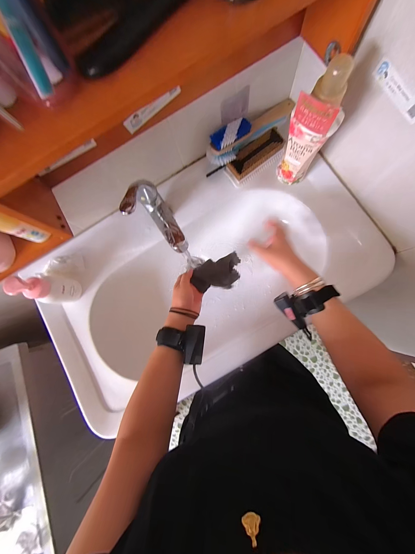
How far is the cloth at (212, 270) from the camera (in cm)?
53.0
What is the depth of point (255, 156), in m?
0.51
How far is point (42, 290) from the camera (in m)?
0.46
